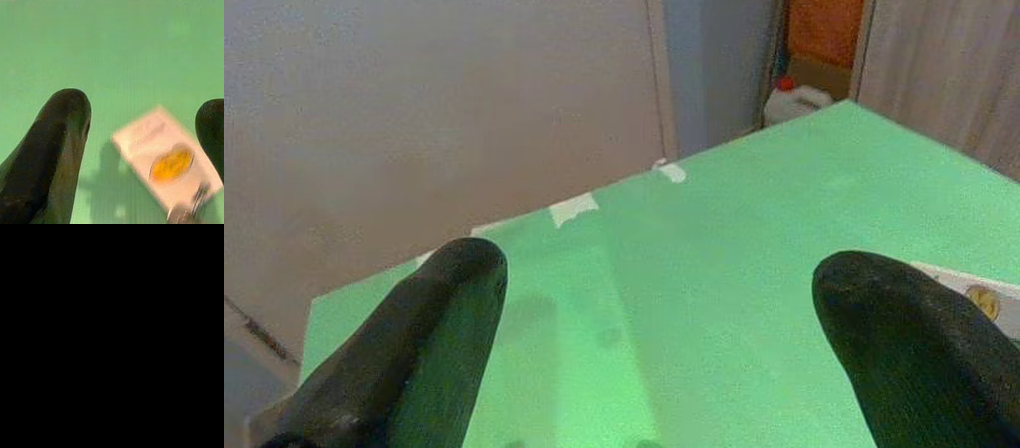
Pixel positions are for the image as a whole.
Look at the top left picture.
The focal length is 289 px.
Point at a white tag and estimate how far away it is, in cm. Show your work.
Location: (165, 156)
Endpoints: (137, 120), (195, 193)
Span in pixels = √((195 - 137)² + (193 - 120)²) = 93 px
Real span ≈ 6.9 cm
Depth = focal length × real span / span in pixels = 289 × 6.9 / 93 = 21.4 cm
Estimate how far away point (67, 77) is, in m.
0.277
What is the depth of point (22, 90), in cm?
26.9
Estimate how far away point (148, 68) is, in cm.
27.8
